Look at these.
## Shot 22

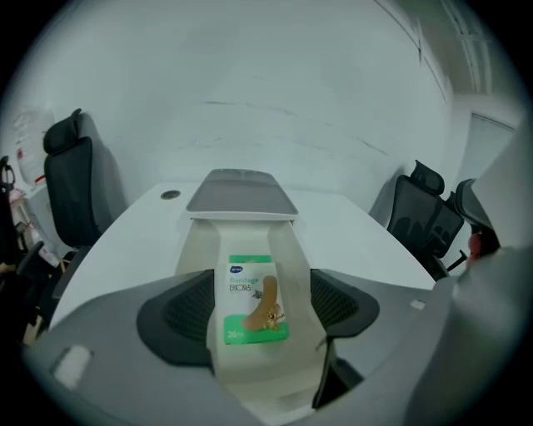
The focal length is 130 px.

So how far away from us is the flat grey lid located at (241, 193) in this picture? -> 25.4 centimetres.
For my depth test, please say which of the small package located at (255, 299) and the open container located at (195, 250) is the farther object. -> The open container.
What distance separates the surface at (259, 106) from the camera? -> 36.9 centimetres.
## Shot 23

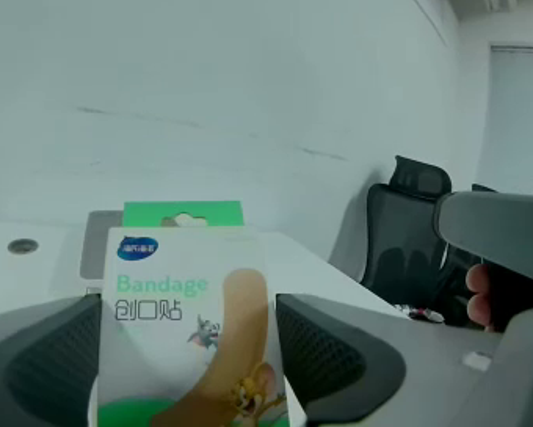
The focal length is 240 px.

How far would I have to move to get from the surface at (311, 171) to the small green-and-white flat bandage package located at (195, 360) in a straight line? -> 87.8 centimetres.
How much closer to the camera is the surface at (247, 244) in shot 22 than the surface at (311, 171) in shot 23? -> 67.3 centimetres.
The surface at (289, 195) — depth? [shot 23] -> 87.9 centimetres.
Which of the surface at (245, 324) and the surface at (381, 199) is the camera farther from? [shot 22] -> The surface at (381, 199).
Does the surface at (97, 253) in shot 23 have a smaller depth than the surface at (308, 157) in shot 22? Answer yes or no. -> Yes.
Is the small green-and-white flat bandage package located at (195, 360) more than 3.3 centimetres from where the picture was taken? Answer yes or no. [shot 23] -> Yes.
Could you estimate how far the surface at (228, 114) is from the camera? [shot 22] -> 36.6 centimetres.
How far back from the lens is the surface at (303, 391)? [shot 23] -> 7.8 centimetres.
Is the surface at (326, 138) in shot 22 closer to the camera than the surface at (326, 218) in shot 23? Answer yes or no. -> Yes.
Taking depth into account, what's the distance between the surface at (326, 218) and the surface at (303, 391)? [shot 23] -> 101.8 centimetres.
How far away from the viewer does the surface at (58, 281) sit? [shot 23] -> 30.3 centimetres.
